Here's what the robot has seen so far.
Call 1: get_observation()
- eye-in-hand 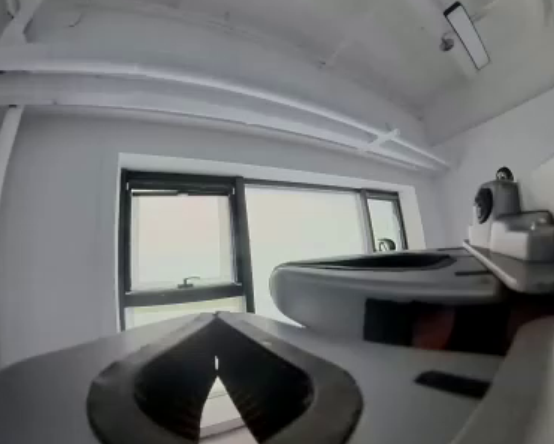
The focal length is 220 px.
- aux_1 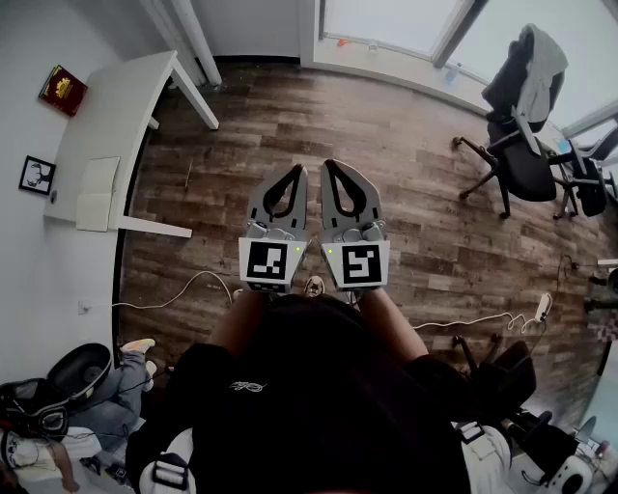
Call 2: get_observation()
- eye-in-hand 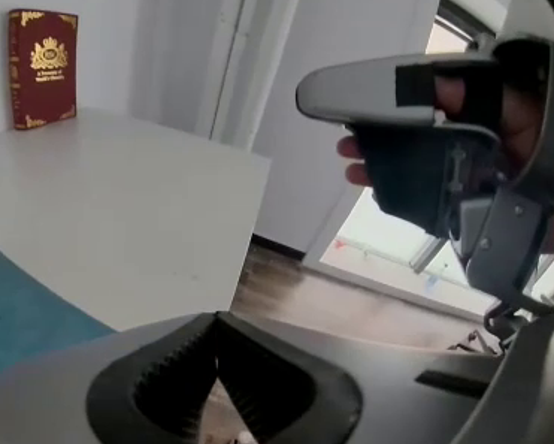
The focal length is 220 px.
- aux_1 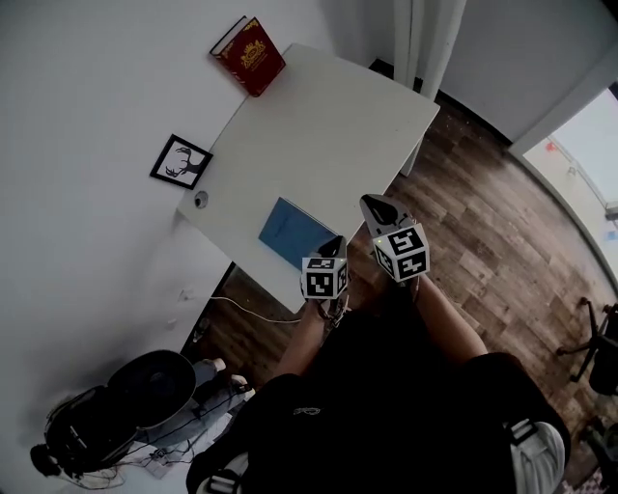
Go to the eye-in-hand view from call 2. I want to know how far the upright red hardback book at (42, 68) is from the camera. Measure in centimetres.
25
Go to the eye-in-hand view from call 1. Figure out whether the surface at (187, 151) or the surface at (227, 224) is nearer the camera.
surface at (187, 151)
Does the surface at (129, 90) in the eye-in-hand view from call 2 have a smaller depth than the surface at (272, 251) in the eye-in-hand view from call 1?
Yes.
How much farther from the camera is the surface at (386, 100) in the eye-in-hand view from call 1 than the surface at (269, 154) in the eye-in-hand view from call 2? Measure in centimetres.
180
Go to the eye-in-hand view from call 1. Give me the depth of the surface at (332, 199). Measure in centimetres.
240
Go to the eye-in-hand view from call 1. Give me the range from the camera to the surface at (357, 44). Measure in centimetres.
209
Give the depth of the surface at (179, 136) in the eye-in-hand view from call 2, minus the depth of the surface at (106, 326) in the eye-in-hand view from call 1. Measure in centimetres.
-36
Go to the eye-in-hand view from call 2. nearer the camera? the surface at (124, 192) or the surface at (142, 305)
surface at (142, 305)
